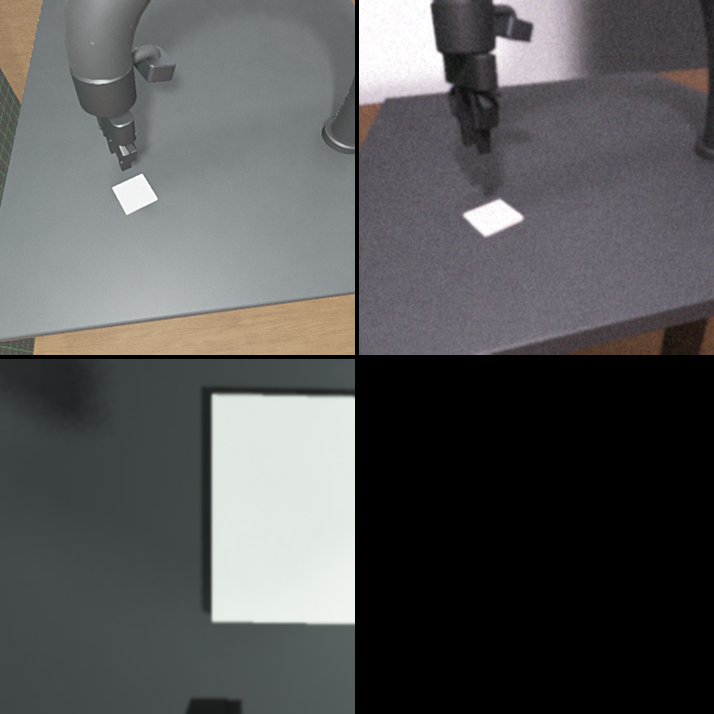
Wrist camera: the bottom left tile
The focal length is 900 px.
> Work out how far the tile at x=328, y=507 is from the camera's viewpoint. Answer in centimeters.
Around 23.0 cm
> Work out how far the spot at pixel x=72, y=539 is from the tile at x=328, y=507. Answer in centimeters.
Around 6.8 cm
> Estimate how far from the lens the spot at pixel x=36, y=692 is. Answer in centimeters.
Around 25.7 cm
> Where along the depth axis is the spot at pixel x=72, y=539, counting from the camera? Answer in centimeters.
Around 24.3 cm
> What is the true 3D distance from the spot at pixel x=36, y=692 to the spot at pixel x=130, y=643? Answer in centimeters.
Around 3.1 cm
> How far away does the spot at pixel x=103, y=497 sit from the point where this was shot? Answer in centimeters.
Around 23.9 cm
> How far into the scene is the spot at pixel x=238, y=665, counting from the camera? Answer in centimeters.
Around 24.9 cm
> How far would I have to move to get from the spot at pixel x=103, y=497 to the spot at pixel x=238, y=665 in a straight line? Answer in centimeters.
Around 6.0 cm
